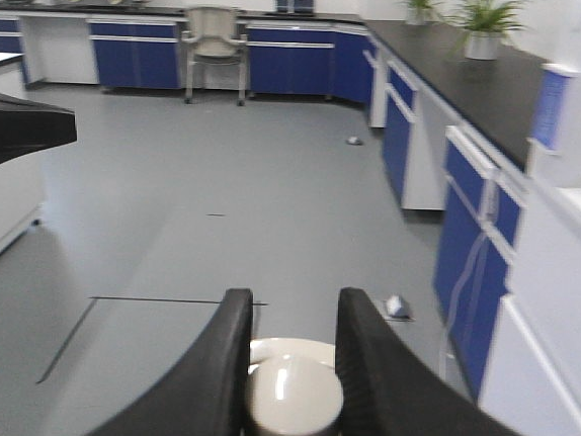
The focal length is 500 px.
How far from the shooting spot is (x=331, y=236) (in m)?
2.378

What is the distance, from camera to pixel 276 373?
0.108 meters

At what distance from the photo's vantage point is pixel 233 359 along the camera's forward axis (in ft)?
0.305

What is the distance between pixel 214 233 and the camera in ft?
7.803

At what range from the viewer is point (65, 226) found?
2.401 m

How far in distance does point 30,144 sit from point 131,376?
1379 millimetres

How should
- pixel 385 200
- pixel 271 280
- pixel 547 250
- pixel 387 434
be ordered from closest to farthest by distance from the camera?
pixel 387 434, pixel 547 250, pixel 271 280, pixel 385 200

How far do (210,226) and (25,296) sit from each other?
0.845 m

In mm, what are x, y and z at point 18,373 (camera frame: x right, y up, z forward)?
(-814, -467, 1538)

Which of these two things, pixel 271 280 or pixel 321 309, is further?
pixel 271 280

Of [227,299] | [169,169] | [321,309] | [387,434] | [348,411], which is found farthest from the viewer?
[169,169]

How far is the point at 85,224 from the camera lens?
7.965 ft

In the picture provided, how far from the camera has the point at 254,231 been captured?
241.1cm

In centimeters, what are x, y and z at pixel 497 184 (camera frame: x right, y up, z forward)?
(50.7, 8.2, 123.1)

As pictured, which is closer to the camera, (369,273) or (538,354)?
(538,354)

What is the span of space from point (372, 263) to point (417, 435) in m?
2.133

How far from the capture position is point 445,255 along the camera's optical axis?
1.682m

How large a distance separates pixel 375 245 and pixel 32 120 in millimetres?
2079

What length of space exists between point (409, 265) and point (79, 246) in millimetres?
1444

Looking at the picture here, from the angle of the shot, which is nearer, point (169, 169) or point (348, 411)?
point (348, 411)

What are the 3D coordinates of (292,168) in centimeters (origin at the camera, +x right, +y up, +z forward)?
(0.9, 31.8, 318.9)

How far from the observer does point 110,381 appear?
1.517 metres

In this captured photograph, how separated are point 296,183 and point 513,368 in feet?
7.186
